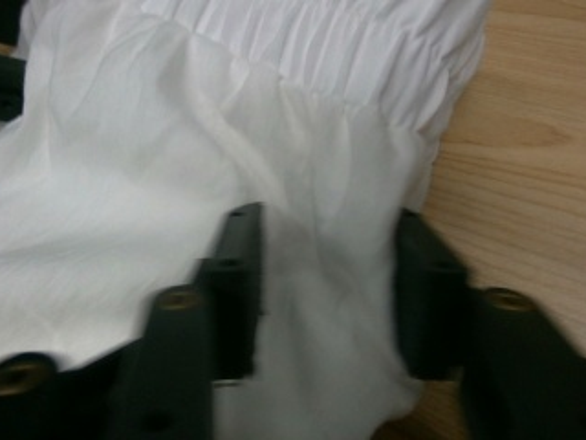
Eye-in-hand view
Prompt: Which one is more in the foreground, the surface at column 41, row 217 or the surface at column 19, row 321?
Response: surface at column 19, row 321

Prompt: If you stretched a string from the surface at column 244, row 279 straight to the surface at column 19, row 321, how long would it be? (Unit: centimeters) Digits only.
Response: 7

Prompt: Farther one, the surface at column 253, row 61 or the surface at column 244, row 279?
Response: surface at column 253, row 61

Prompt: How far is the surface at column 343, row 286 from me, looking through this camera? (Unit: centimeters) Digits only.
Response: 9

Prompt: camera to the surface at column 510, row 22 distance pls
(Unit: centimeters) Digits only.
Response: 15

